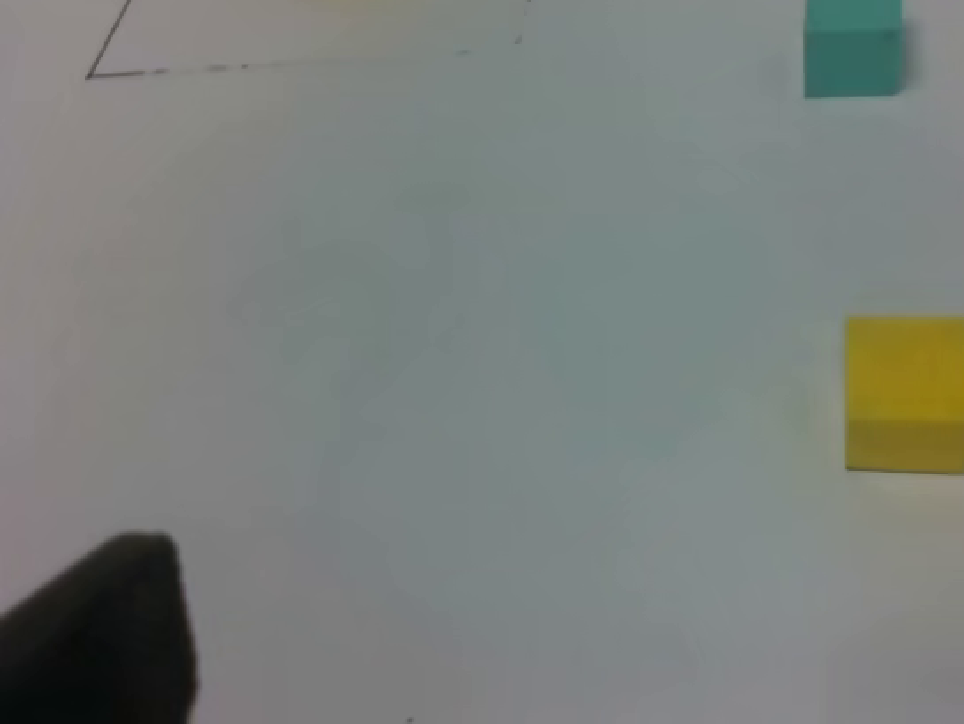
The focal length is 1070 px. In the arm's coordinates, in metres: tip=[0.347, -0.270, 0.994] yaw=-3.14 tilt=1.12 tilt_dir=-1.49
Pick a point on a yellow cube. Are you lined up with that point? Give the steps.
Yellow cube: pixel (910, 392)
Going straight down, the gripper lands: below the image
Error right in the image ≈ 0.085 m
Error up in the image ≈ 0.143 m
Image right, in the arm's axes = (cos(yaw), sin(yaw)) = (cos(-3.14), sin(-3.14)) = (-1.000, -0.002)
Image up, in the arm's axes = (-sin(yaw), cos(yaw)) = (0.002, -1.000)
Move = error right · image right + error up · image up = 0.085 · (-1.000, -0.002) + 0.143 · (0.002, -1.000) = (-0.085, -0.143) m
Target = tip + move = (0.347, -0.270) + (-0.085, -0.143) = (0.262, -0.413) m
Distance to move = √((-0.085)² + (-0.143)²) = 0.166 m
Lined up (within 0.02 m)? 0.166 ≥ 0.02, so no
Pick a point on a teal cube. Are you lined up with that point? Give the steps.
Teal cube: pixel (853, 30)
Going straight down, the gripper lands: below the image
Error right in the image ≈ 0.097 m
Error up in the image ≈ 0.310 m
Image right, in the arm's axes = (cos(yaw), sin(yaw)) = (cos(-3.14), sin(-3.14)) = (-1.000, -0.002)
Image up, in the arm's axes = (-sin(yaw), cos(yaw)) = (0.002, -1.000)
Move = error right · image right + error up · image up = 0.097 · (-1.000, -0.002) + 0.310 · (0.002, -1.000) = (-0.096, -0.310) m
Target = tip + move = (0.347, -0.270) + (-0.096, -0.310) = (0.251, -0.580) m
Distance to move = √((-0.096)² + (-0.310)²) = 0.325 m
Lined up (within 0.02 m)? 0.325 ≥ 0.02, so no
